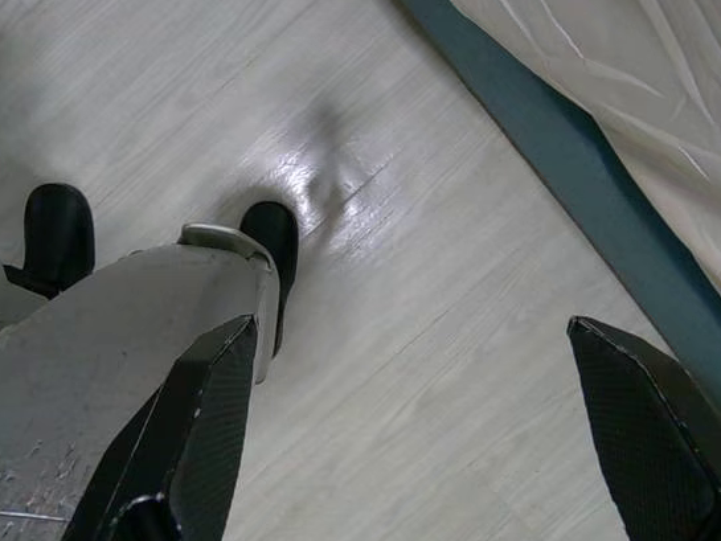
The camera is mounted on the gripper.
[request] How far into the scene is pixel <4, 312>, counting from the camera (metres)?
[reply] 0.450 m
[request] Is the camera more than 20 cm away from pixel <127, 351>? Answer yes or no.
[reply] No
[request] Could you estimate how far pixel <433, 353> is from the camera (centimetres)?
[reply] 68.0 cm
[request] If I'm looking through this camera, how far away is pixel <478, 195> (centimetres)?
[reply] 64.3 cm
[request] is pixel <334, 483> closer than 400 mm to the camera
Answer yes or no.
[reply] No
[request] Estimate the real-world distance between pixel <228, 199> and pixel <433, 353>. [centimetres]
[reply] 31.6 cm
